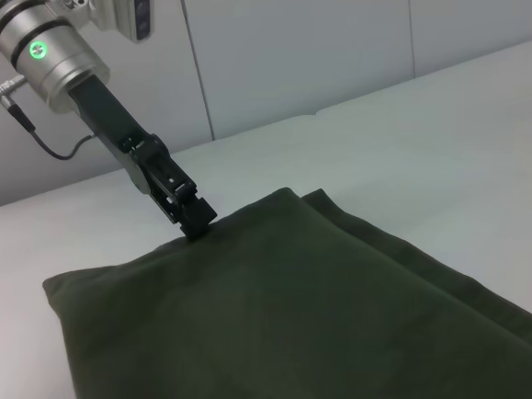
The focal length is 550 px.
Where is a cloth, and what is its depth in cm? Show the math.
Location: (298, 302)
Endpoints: (47, 294), (493, 294)
Span in the image = 493 − 47 = 446 px
Actual span ≈ 34.3 cm
Depth = focal length × actual span / span in the image = 550 × 34.3 / 446 = 42.3 cm
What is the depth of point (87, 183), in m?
0.734
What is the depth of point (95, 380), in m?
0.348
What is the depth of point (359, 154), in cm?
65.8
